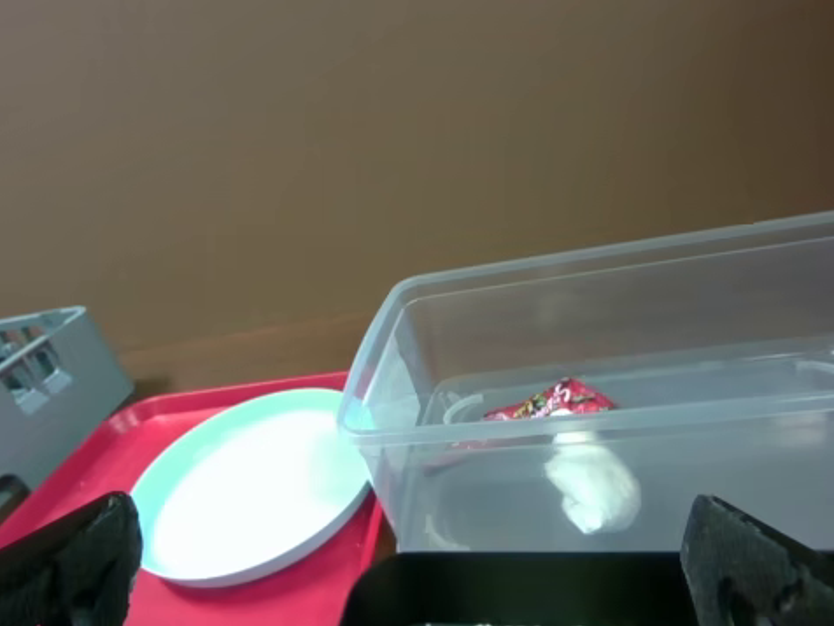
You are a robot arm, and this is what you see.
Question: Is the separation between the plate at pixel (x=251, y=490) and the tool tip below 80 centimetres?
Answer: Yes

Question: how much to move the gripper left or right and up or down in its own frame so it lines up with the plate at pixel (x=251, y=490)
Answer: Left 11.4 centimetres, down 20.7 centimetres

